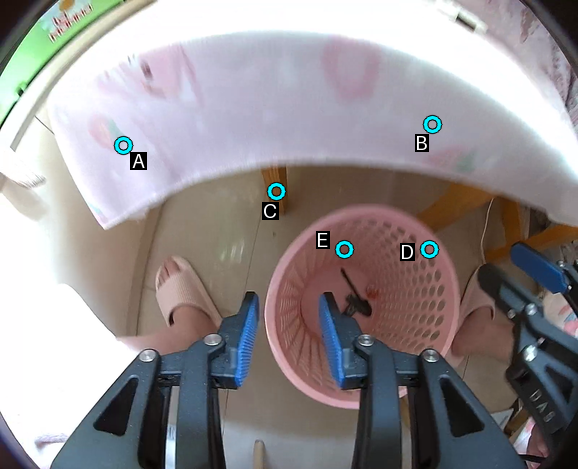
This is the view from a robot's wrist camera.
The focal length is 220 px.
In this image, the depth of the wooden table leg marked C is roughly 370 millimetres.
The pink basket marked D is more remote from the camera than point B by 189 millimetres.
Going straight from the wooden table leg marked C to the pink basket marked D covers 257 millimetres.
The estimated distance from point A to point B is 166 millimetres.
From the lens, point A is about 105 millimetres away.
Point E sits 363 millimetres from the camera.
